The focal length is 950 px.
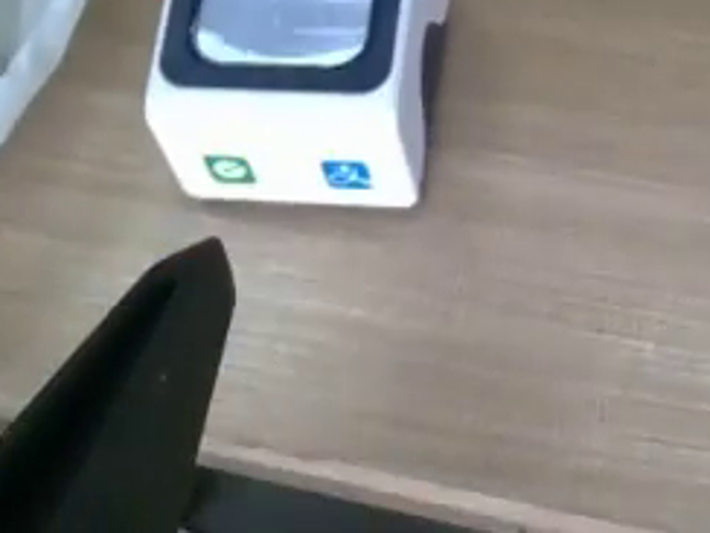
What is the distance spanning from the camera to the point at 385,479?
33.8 centimetres

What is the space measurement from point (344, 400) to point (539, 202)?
10.7 centimetres

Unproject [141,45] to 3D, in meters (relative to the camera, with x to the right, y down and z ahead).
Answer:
(-0.089, -0.094, 0.435)

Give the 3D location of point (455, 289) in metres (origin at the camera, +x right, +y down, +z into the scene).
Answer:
(0.039, 0.009, 0.359)

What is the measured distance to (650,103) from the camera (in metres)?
0.378

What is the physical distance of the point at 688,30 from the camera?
39.0 centimetres

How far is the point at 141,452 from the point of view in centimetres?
9.9

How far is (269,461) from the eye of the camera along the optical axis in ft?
1.170

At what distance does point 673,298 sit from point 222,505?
2.638 ft

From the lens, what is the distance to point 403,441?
0.337 m

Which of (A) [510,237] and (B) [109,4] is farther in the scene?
(B) [109,4]

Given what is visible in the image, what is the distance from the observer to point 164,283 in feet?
0.364

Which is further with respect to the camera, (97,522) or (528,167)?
(528,167)

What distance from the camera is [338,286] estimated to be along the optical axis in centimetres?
36.8

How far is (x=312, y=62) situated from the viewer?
35.5 cm

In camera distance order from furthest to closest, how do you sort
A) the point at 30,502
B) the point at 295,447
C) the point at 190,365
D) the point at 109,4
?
the point at 109,4 → the point at 295,447 → the point at 190,365 → the point at 30,502

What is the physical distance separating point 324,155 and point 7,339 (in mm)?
137

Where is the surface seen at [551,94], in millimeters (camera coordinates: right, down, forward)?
(81, -71, 388)

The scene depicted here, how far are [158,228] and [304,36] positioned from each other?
0.096 metres

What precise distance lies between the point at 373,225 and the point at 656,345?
118 millimetres

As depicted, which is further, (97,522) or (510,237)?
(510,237)

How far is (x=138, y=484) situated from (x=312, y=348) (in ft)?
0.857

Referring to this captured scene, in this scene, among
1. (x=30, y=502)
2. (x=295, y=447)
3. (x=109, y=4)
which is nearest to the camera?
(x=30, y=502)
